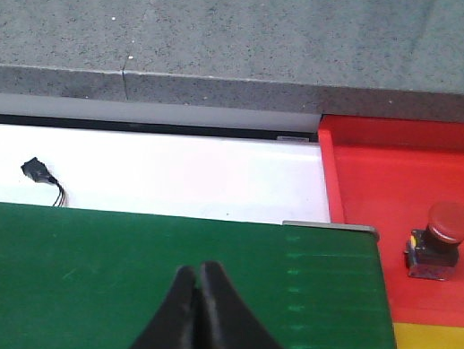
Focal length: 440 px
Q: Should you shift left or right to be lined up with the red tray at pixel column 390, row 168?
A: right
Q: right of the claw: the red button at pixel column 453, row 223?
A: yes
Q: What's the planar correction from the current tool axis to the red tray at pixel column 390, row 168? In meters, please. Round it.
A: 0.22 meters to the right, then 0.09 meters down
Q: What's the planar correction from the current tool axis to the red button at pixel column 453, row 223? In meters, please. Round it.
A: 0.21 meters to the right, then 0.09 meters down
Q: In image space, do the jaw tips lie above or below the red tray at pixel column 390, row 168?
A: below
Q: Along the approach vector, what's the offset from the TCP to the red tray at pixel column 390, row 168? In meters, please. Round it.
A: 0.37 meters
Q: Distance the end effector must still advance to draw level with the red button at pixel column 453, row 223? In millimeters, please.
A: 221 millimeters
